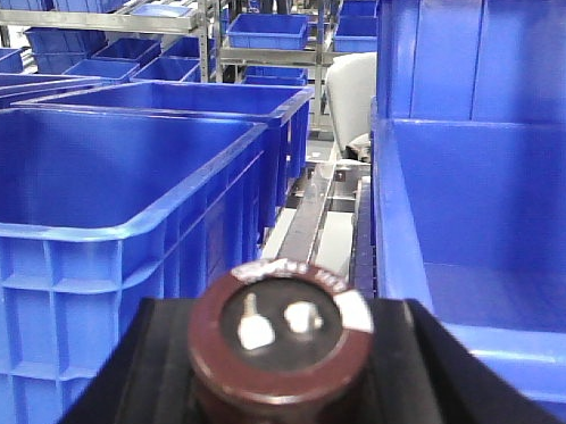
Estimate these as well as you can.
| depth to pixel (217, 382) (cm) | 8.0 |
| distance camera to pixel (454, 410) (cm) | 9.0 |
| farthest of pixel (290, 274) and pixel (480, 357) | pixel (480, 357) |
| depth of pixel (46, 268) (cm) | 27.4 |
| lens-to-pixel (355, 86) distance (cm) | 182.3 |
